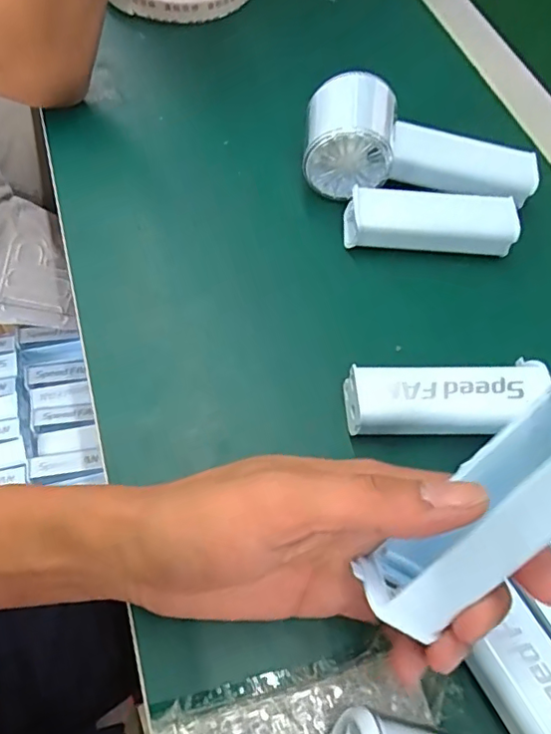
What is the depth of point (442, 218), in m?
0.343
